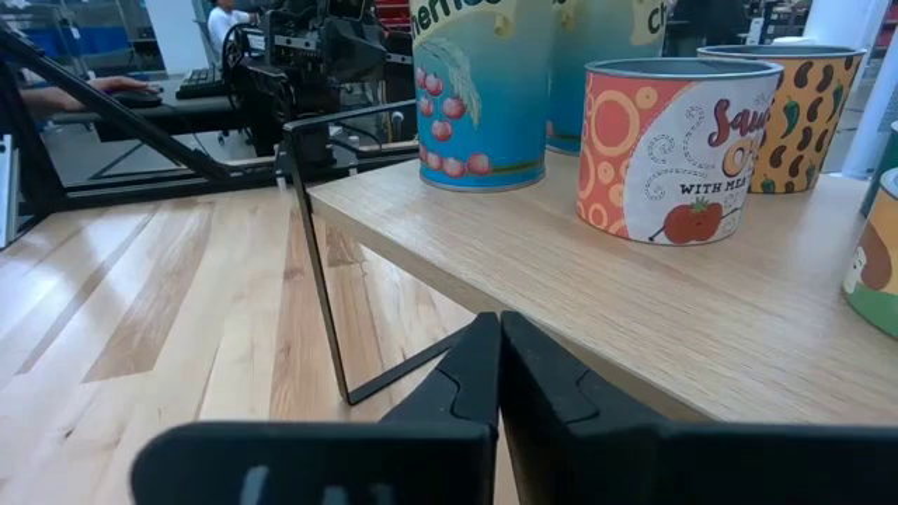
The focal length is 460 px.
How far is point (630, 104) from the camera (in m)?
0.146
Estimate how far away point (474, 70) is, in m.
0.191
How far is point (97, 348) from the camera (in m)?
0.356
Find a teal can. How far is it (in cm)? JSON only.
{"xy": [481, 46], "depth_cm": 18.6}
